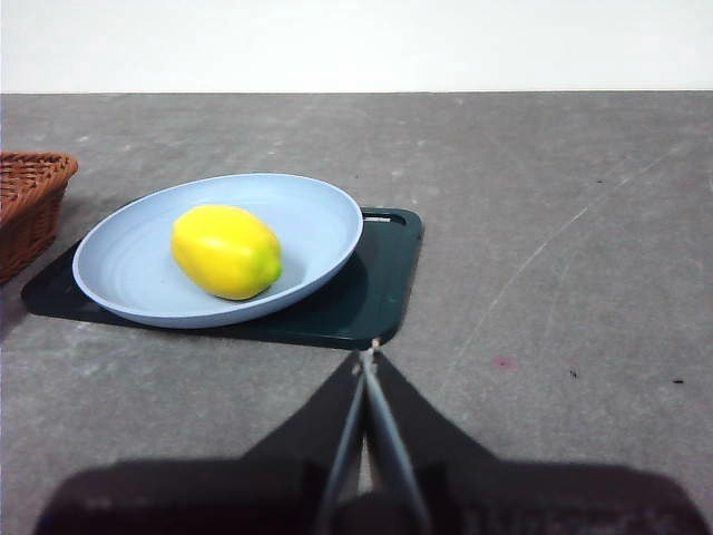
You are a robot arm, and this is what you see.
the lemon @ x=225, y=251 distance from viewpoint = 31 centimeters
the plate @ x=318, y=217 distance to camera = 40 centimeters
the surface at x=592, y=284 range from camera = 34 centimeters
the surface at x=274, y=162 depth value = 55 centimeters
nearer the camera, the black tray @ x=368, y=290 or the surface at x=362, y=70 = The black tray @ x=368, y=290
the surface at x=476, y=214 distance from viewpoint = 43 centimeters
